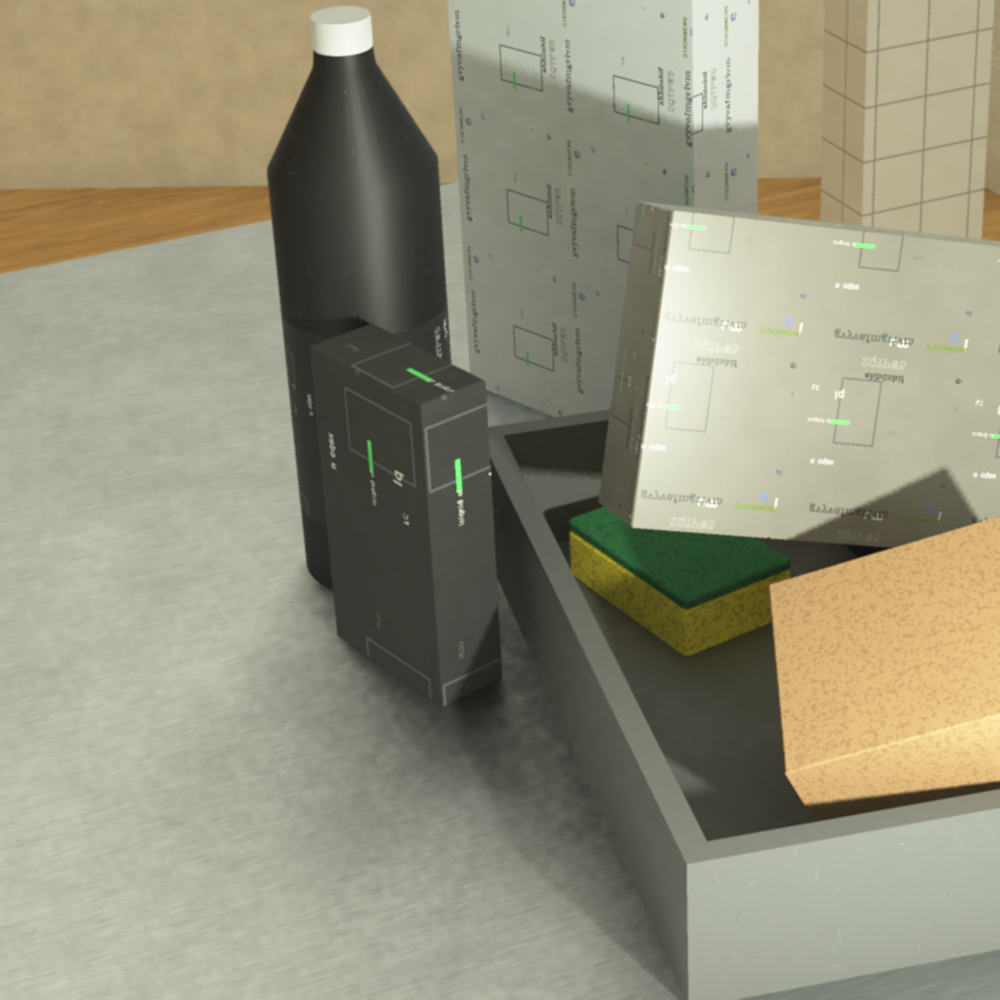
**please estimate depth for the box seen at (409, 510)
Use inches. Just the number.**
45.5

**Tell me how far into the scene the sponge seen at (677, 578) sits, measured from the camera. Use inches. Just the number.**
48.2

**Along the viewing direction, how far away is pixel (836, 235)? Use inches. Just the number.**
43.9

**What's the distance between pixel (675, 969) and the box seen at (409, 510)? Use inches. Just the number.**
10.7

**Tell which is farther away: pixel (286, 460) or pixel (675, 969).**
pixel (286, 460)

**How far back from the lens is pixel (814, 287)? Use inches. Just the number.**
44.0

